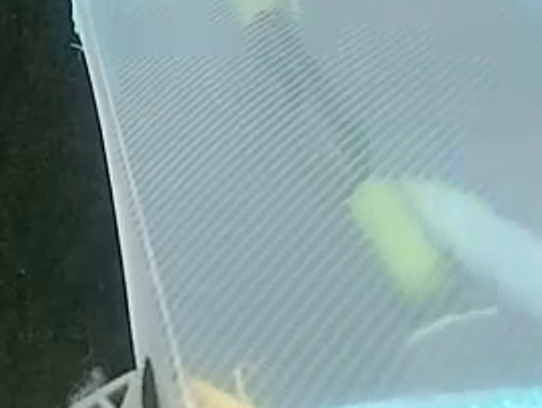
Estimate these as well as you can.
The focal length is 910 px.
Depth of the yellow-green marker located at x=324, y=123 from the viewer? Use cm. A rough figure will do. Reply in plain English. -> Measured from the camera, the yellow-green marker located at x=324, y=123 is 24 cm away.
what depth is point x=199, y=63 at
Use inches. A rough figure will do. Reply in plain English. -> From the lens, point x=199, y=63 is about 10 in away.
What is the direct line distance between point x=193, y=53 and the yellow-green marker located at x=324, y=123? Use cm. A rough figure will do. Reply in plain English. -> Measured in 3D, the distance from point x=193, y=53 to the yellow-green marker located at x=324, y=123 is 4 cm.
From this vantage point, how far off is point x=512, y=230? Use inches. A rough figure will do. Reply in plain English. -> The range from the camera to point x=512, y=230 is 8 in.
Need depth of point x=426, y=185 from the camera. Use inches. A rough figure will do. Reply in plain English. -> The range from the camera to point x=426, y=185 is 9 in.
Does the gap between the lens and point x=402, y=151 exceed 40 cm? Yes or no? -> No
